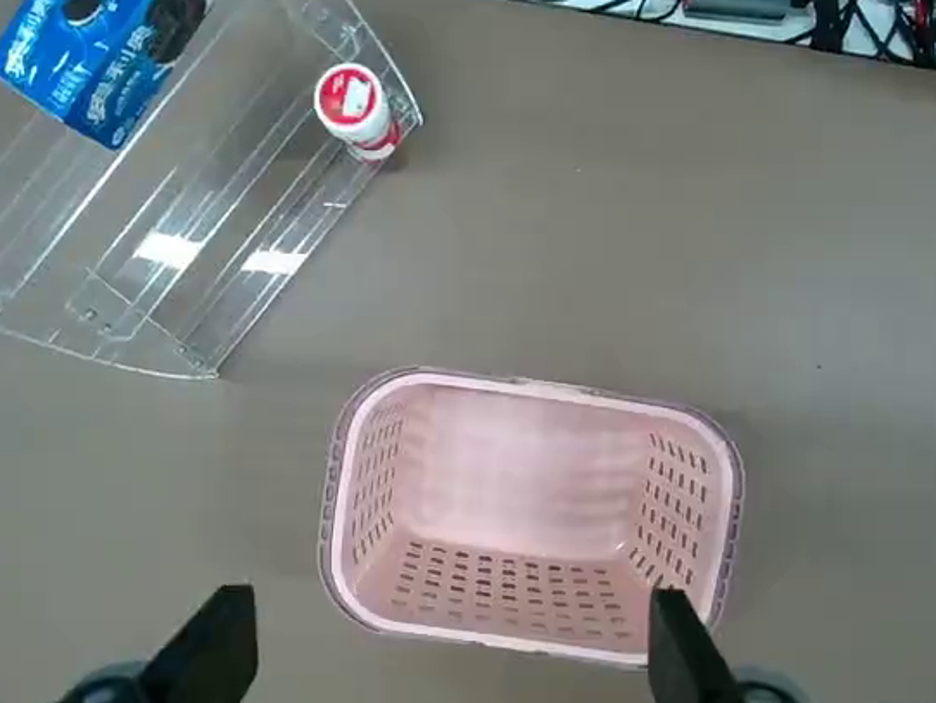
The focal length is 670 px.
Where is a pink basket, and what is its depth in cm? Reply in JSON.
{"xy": [534, 512], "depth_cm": 65.7}
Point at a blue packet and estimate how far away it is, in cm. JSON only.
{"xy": [101, 52], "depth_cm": 38.0}
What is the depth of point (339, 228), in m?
0.644
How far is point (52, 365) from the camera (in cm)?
64.9
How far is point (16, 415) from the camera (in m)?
0.652
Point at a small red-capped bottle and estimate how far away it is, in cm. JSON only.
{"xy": [353, 111], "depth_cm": 52.0}
